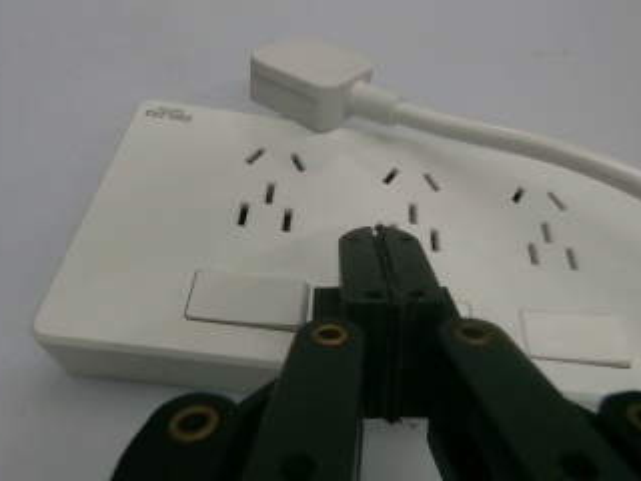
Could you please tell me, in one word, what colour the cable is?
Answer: White
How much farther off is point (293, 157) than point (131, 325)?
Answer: 0.038 m
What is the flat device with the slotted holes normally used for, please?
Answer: Powering several electrical devices
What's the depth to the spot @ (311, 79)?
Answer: 0.140 m
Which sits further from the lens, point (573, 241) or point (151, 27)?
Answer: point (151, 27)
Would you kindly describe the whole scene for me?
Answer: A white power strip with several slotted outlets and rectangular switches lies on a pale surface. A white plug with a thick cord rests at its back edge, with the cord running off to the right. In the foreground, a dark gripper with brass-coloured rings at its joints reaches towards the strip.
